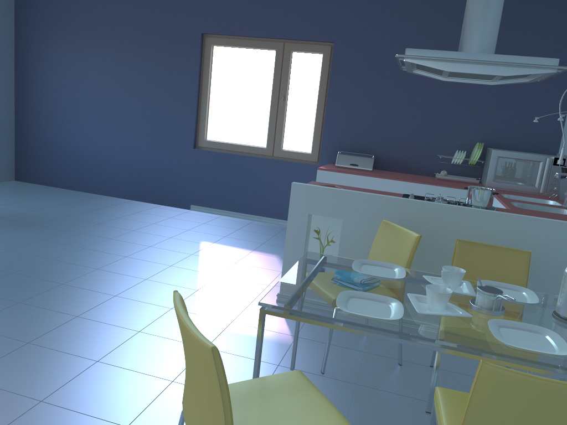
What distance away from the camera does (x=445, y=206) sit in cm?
283

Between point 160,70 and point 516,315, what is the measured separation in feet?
15.8

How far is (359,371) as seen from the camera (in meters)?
2.45

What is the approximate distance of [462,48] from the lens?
2.91 metres

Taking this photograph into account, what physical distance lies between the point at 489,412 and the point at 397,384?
1.23 meters

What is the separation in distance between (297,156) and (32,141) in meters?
3.44

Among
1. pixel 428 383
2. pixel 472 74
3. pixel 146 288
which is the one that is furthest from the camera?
pixel 146 288

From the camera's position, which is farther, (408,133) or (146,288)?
(408,133)

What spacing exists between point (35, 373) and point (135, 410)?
0.53 meters

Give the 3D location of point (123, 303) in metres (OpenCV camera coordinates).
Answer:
(-0.96, 0.55, 2.95)

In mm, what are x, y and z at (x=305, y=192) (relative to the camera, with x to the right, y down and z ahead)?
(136, -122, 3044)

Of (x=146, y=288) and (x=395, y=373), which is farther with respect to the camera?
(x=146, y=288)

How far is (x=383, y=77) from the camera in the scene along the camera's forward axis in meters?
4.91

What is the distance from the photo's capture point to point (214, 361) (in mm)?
1082

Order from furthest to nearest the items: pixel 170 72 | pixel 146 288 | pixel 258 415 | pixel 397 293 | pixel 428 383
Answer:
1. pixel 170 72
2. pixel 146 288
3. pixel 428 383
4. pixel 397 293
5. pixel 258 415

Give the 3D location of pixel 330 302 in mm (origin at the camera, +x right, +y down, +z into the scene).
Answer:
(163, 313, 1709)

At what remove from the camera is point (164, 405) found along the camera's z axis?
78.9 inches

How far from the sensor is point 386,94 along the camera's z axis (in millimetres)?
4923

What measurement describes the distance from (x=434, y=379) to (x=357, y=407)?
0.36 meters

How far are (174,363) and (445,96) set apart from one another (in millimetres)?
3708

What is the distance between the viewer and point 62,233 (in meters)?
4.24

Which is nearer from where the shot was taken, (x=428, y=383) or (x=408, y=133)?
(x=428, y=383)

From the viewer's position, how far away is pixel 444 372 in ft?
8.30
